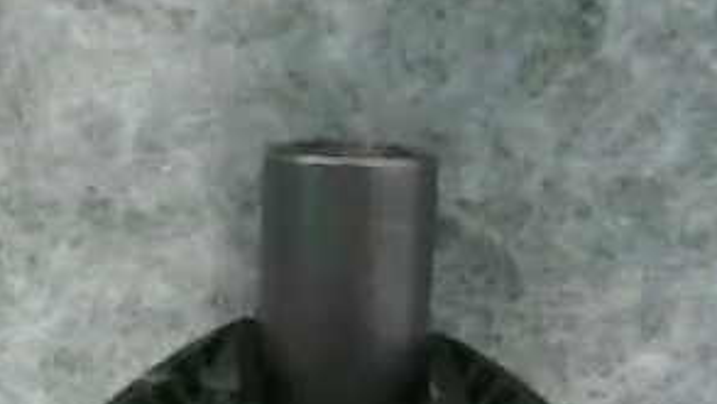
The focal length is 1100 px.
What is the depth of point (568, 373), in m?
0.132
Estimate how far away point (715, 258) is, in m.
0.129
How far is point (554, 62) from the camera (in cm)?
12.4
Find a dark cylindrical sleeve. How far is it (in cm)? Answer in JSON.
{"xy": [348, 253], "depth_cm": 11.4}
